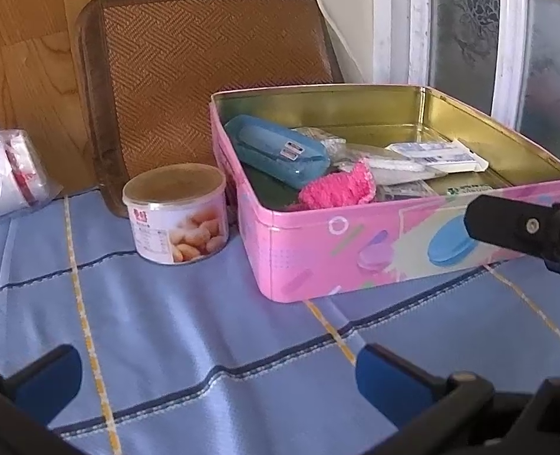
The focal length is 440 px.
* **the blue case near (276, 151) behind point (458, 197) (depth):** 6 inches
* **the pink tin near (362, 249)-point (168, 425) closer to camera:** point (168, 425)
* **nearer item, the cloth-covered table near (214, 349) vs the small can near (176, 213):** the cloth-covered table
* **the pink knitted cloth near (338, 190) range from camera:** 13 inches
